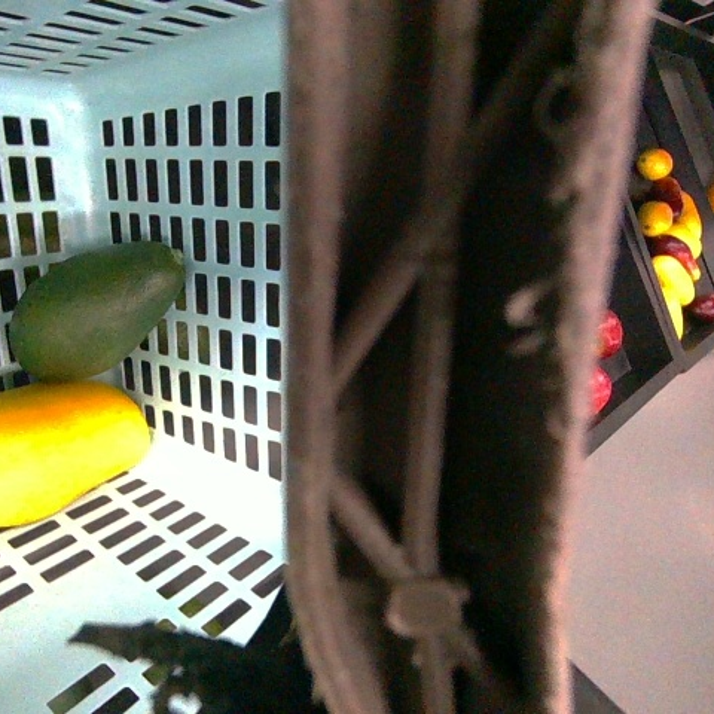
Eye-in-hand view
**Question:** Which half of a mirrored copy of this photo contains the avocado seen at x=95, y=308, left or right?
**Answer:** right

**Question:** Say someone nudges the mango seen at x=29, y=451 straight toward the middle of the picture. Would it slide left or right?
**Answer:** right

